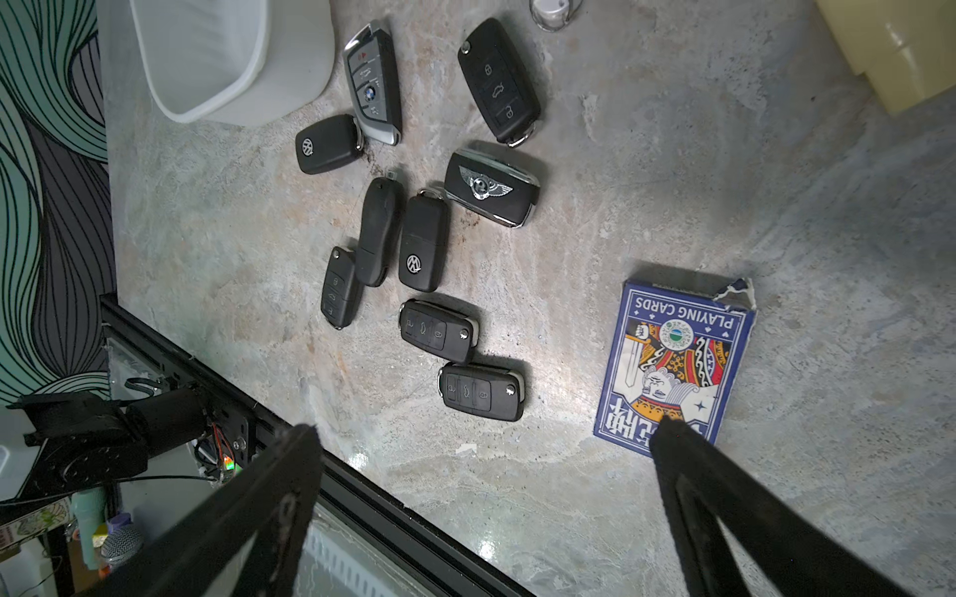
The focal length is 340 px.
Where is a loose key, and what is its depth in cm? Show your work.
Pixel: (424, 242)
Edges: (399, 240), (447, 246)
Span in pixels = √((447 - 399)² + (246 - 240)²) = 48 px
Physical span ≈ 3.6 cm
Distance from the camera = focal length · physical span / span in pixels = 340 · 3.6 / 48 = 25.5 cm
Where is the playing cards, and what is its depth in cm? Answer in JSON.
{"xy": [671, 362], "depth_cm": 17.7}
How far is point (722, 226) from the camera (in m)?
0.18
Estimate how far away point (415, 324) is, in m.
0.25
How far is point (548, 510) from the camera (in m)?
0.23
